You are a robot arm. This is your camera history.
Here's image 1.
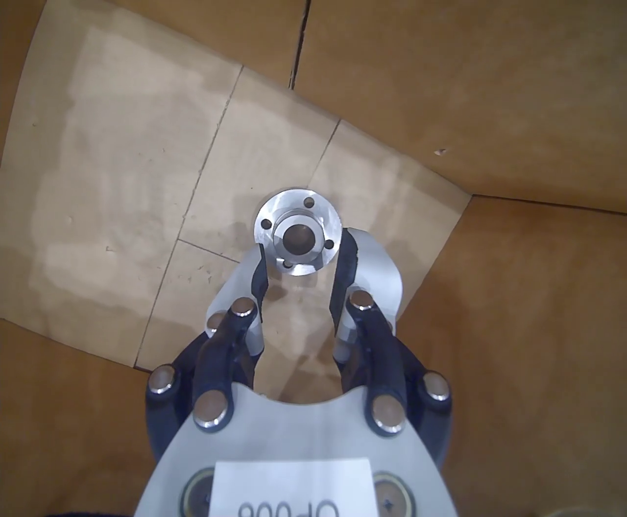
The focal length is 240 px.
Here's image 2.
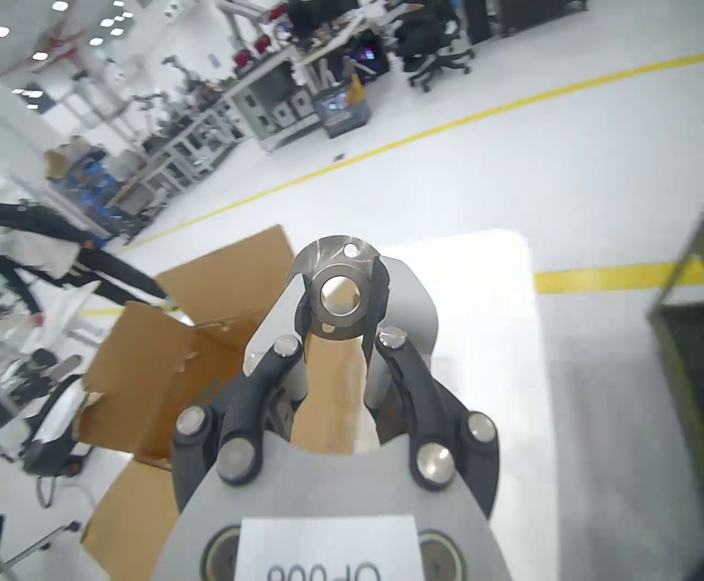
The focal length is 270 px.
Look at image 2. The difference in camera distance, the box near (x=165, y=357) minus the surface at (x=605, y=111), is -864 mm.
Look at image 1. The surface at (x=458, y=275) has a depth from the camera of 148 mm.
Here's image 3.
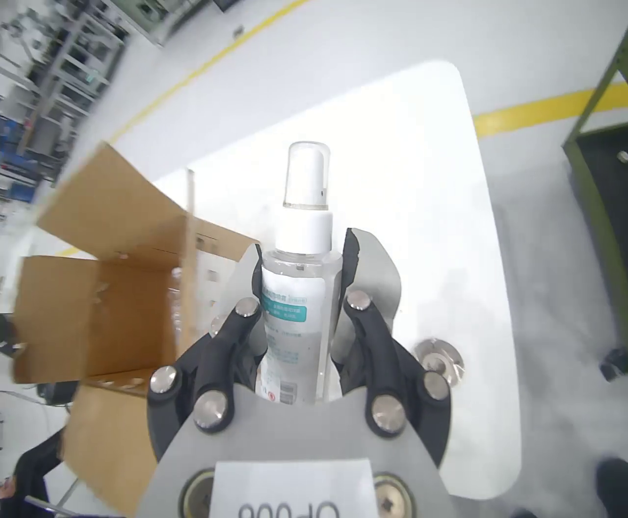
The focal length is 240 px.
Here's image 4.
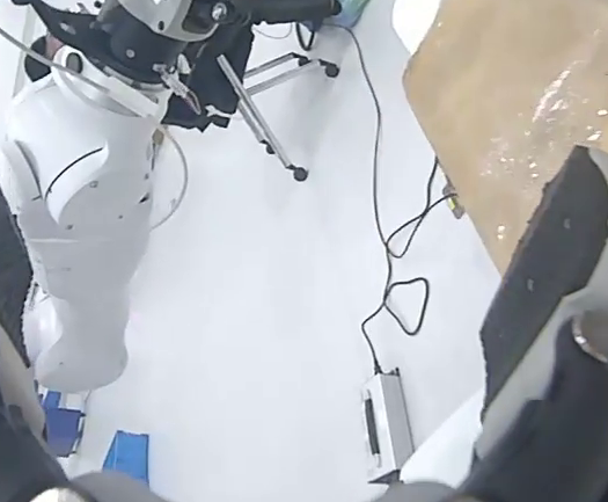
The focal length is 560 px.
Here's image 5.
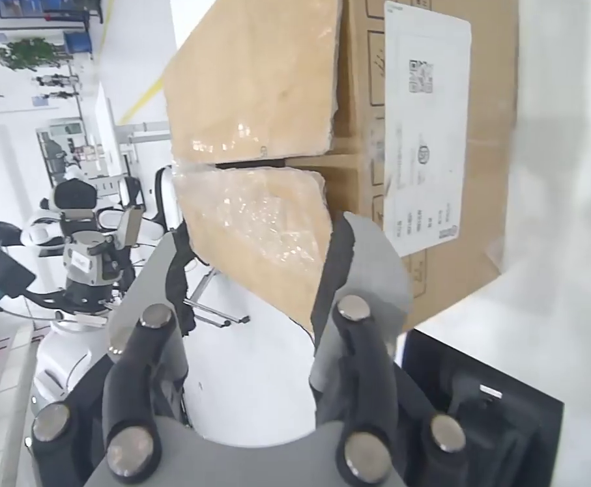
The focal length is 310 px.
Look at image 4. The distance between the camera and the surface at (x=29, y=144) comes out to 368 mm.
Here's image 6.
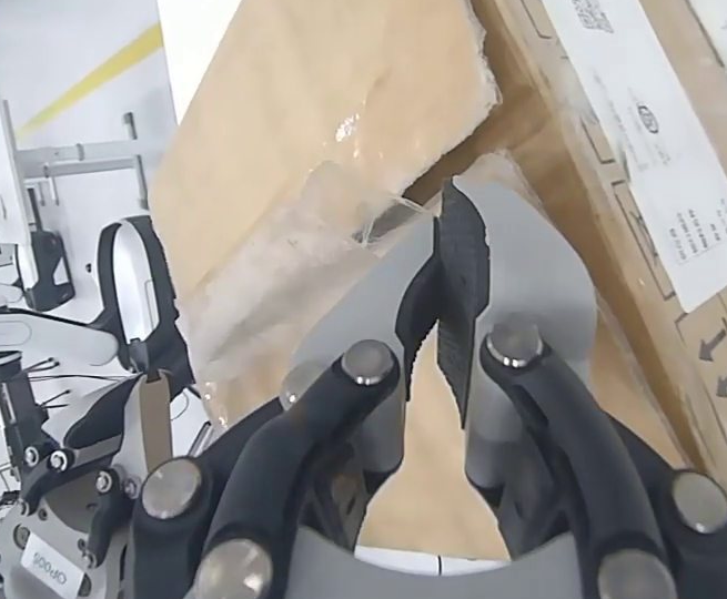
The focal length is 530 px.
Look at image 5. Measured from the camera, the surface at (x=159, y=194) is 2320 mm away.
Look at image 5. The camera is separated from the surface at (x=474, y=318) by 297 mm.
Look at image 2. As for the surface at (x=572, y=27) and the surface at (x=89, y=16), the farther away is the surface at (x=89, y=16).
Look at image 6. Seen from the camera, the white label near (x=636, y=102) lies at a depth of 150 mm.
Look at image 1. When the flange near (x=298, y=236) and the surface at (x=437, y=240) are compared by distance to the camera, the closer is the flange near (x=298, y=236).
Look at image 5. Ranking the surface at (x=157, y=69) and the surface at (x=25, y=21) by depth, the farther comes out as the surface at (x=25, y=21).
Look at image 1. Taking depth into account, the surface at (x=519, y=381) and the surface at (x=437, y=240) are 96 mm apart.
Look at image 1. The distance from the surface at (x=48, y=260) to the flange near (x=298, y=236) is 158 mm.
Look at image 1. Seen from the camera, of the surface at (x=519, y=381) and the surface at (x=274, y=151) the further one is the surface at (x=274, y=151).
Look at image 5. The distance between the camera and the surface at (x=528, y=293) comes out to 255 mm.
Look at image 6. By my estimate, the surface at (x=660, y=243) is 134 mm from the camera.
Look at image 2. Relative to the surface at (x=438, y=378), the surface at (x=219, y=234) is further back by 2383 mm.
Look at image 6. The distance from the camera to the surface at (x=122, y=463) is 275 mm.
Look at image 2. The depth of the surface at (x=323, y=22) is 2673 mm.
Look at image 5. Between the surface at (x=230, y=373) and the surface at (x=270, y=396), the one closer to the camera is the surface at (x=270, y=396).
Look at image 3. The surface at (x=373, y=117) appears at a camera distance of 394 mm.
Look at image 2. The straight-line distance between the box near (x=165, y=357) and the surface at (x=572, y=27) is 3773 mm.
